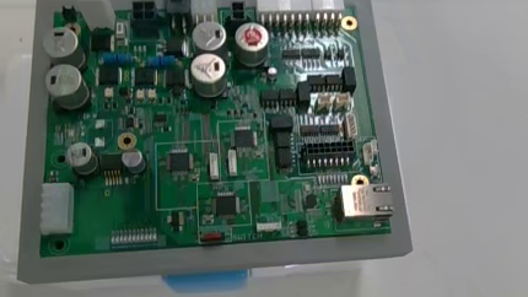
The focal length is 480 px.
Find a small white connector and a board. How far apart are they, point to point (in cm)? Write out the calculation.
Small white connector: pixel (55, 203), depth ≈ 23.3 cm
Board: pixel (171, 199), depth ≈ 24.4 cm
Offset across the image ≈ 5.4 cm
Depth offset = 24.4 − 23.3 = 1.1 cm
Distance = √(offset across the image² + depth offset²) = √(5.4² + 1.1²) = 5.5 cm
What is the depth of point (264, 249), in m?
0.241
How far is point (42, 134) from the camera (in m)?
0.248
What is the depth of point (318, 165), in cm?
25.4
